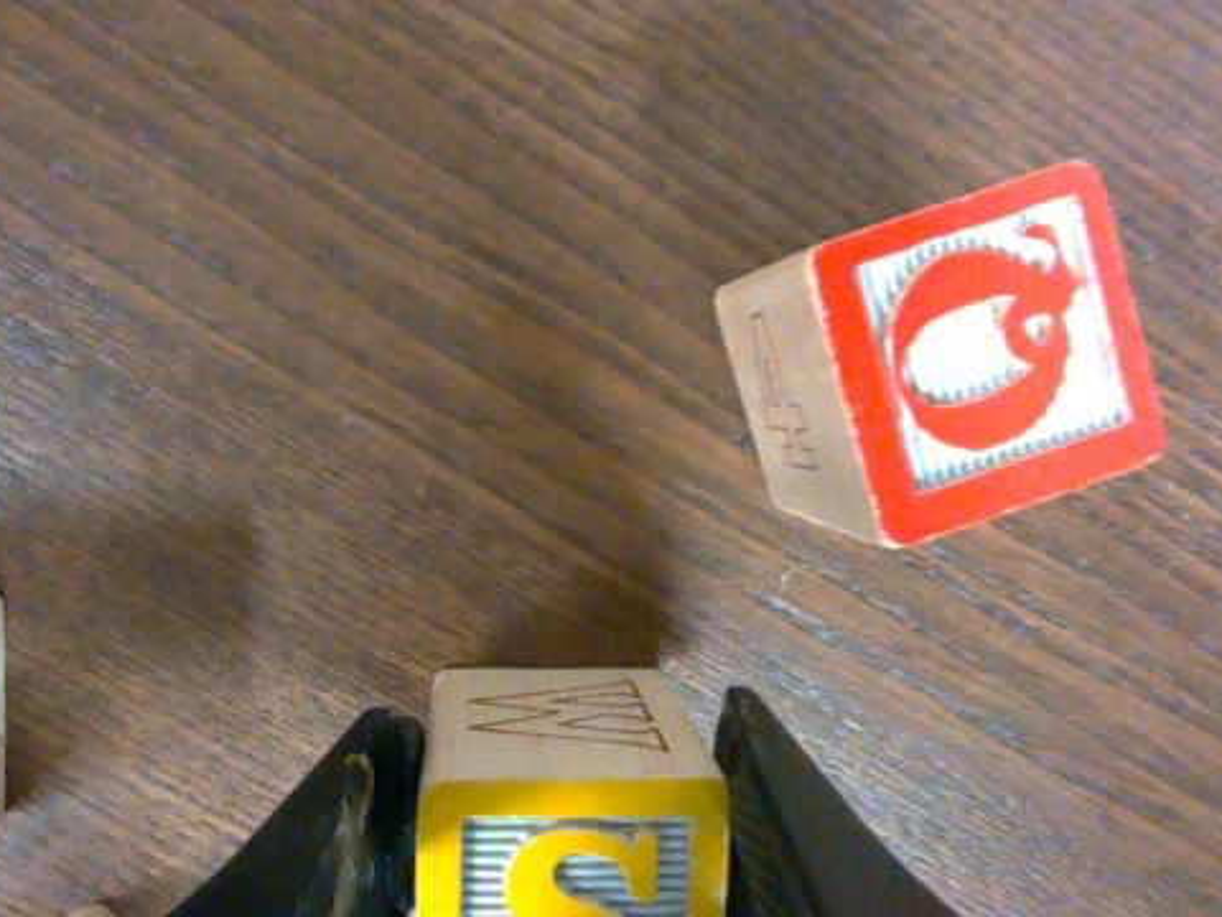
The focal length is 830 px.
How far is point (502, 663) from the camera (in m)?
0.112
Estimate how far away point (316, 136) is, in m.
0.105
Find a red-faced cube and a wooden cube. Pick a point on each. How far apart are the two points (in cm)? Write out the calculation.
Red-faced cube: at (935, 345), depth: about 8.0 cm
Wooden cube: at (574, 801), depth: about 7.3 cm
Difference in the image plane: about 5.4 cm
Depth difference = 8.0 - 7.3 = 0.7 cm
Distance = sqrt(difference in the image plane^2 + depth difference^2) = sqrt(5.4^2 + 0.7^2) = 5.4 cm
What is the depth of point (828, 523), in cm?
9.4
